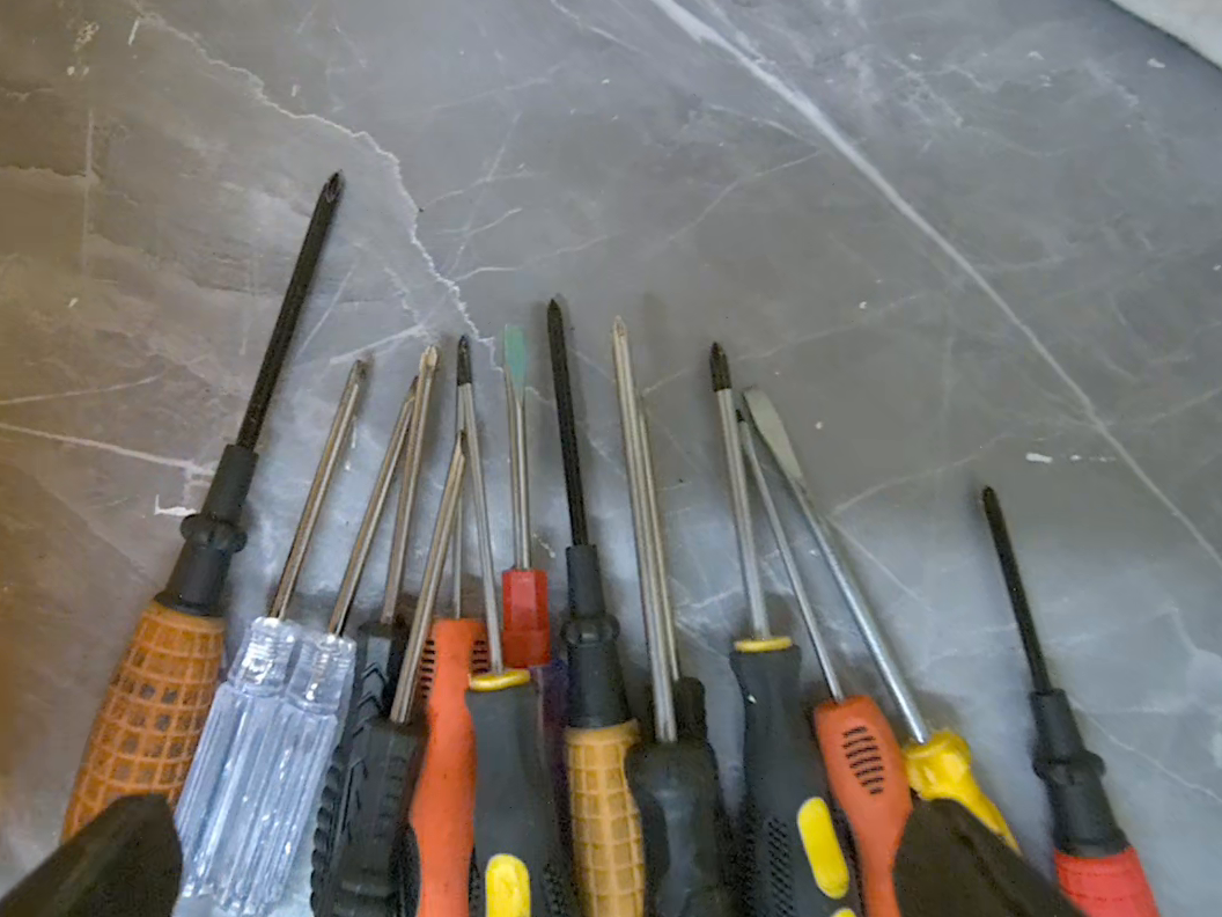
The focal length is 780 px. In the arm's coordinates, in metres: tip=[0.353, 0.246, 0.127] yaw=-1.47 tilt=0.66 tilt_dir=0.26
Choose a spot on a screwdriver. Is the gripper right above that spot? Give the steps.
Screwdriver: pixel (145, 731)
Spot straight below the gripper: (567, 690)
Gap right in the image ≈ -0.106 m
Gap up in the image ≈ -0.010 m
Image right, in the arm's axes = (cos(yaw), sin(yaw)) = (cos(-1.47), sin(-1.47)) = (0.101, -0.995)
Image up, in the arm's axes = (-sin(yaw), cos(yaw)) = (0.995, 0.101)
Move = gap right * image right + gap up * image up = -0.106 * (0.101, -0.995) + (-0.010) * (0.995, 0.101) = (-0.021, 0.104) m
New position = tip + move = (0.353, 0.246) + (-0.021, 0.104) = (0.332, 0.350) m
Length of the move = sqrt((-0.021)^2 + 0.104^2) = 0.106 m
Lined up (within 0.02 m)? 0.106 >= 0.02, so no
